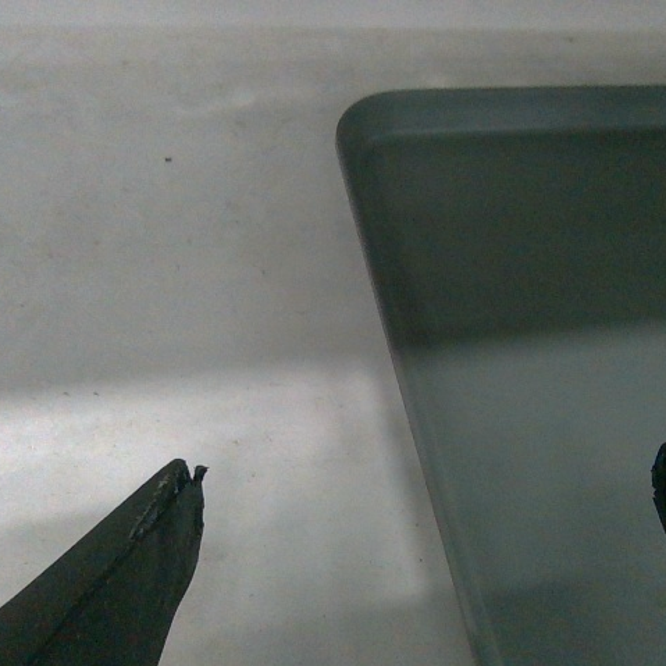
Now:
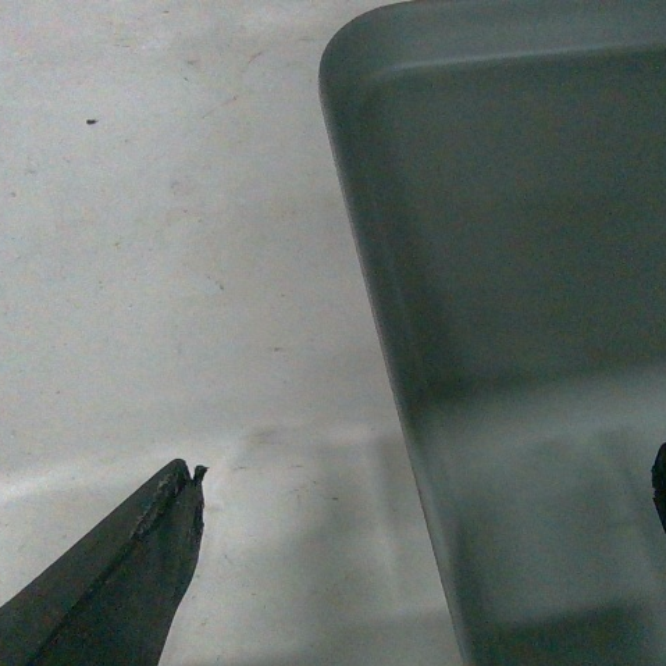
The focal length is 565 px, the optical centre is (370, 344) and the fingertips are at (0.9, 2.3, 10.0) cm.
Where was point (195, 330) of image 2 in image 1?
[243, 298]
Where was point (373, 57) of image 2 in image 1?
[373, 125]
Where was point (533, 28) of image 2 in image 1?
[487, 113]
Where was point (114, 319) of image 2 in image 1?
[186, 289]
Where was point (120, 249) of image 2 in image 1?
[190, 244]
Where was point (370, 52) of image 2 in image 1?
[371, 122]
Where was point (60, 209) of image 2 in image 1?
[146, 216]
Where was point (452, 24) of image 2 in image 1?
[429, 107]
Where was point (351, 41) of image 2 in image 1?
[357, 114]
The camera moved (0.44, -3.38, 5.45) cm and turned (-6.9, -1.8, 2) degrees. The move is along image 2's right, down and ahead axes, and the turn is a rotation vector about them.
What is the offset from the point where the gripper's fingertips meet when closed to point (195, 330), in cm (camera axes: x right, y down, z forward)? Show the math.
Same point in image 1: (243, 298)
Lens distortion: small
With the camera's turn undone = (243, 298) rotated by (6.9, 1.8, -2) degrees = (257, 233)
Disparity in y = 233 - 330 = -97 px
Pixels from centre = 233 - 344 = -111 px
Depth = (focal length × move down - pixels from centre × move ahead) / disparity = (565 × (-3.38) - (-111) × 5.45) / (-97) = (-1909.7 - (-604.95)) / (-97) = -1304.75 / (-97) = 13.5 cm
Right of the camera = (x - centre x) × depth / focal length = (195 - 370) × 13.5 / 565 = -4.2 cm
Down from the camera = (y - centre y) × depth / focal length = (330 - 344) × 13.5 / 565 = -0.3 cm
Offset = (right, down, depth) - fingertips = (-4.2, -0.3, 13.5) - (0.9, 2.3, 10.0) = (-5.1, -2.6, 3.5) cm
Between the fingers? no
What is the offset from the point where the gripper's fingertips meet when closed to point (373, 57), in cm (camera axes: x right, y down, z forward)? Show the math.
Same point in image 1: (373, 125)
Lens distortion: small
With the camera's turn undone = (373, 125) rotated by (6.9, 1.8, -2) degrees = (382, 42)
Disparity in y = 42 - 57 = -15 px
Pixels from centre = 42 - 344 = -302 px
Depth = (focal length × move down - pixels from centre × move ahead) / disparity = (565 × (-3.38) - (-302) × 5.45) / (-15) = (-1909.7 - (-1645.9)) / (-15) = -263.8 / (-15) = 17.6 cm
Right of the camera = (x - centre x) × depth / focal length = (373 - 370) × 17.6 / 565 = 0.1 cm
Down from the camera = (y - centre y) × depth / focal length = (57 - 344) × 17.6 / 565 = -8.9 cm
Offset = (right, down, depth) - fingertips = (0.1, -8.9, 17.6) - (0.9, 2.3, 10.0) = (-0.8, -11.2, 7.6) cm
Between the fingers? no
